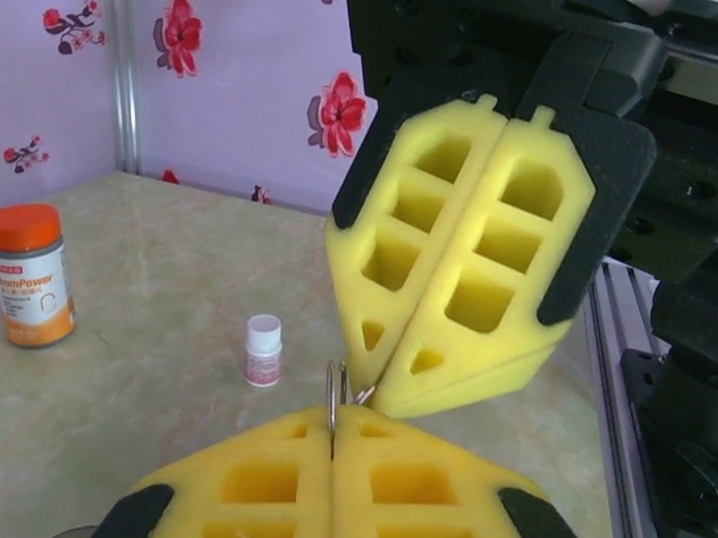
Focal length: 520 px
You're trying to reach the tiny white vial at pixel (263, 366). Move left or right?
Left
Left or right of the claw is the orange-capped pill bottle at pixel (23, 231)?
Left
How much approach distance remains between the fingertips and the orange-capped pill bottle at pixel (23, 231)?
~26.2 cm
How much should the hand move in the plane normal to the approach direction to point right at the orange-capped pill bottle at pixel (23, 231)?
Left by 23.1 cm, down by 11.0 cm
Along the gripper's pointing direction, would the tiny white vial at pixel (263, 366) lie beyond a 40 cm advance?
Nope
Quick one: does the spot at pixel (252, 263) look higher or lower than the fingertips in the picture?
Higher
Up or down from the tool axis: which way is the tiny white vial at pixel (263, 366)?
Down
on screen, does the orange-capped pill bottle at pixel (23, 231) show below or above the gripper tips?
Above
